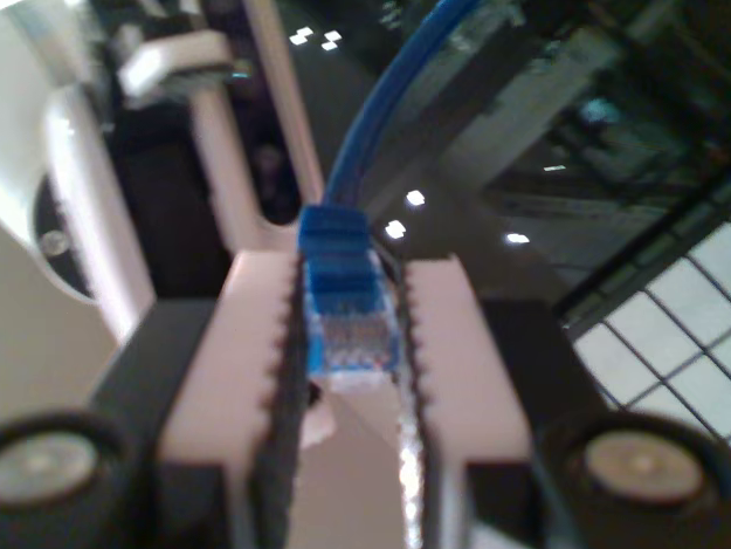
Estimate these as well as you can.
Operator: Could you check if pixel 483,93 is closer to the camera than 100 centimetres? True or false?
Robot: false
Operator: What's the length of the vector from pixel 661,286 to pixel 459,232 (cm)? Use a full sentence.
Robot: Going straight from pixel 661,286 to pixel 459,232 covers 84.3 centimetres.
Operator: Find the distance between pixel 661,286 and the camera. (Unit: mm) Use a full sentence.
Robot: From the viewpoint of this photo, pixel 661,286 is 2312 millimetres away.
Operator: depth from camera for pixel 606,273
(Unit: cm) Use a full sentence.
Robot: The distance between the lens and pixel 606,273 is 251.9 centimetres.
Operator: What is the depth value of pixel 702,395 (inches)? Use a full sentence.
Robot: Pixel 702,395 has a depth from the camera of 90.9 inches.
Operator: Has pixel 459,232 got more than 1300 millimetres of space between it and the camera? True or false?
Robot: true
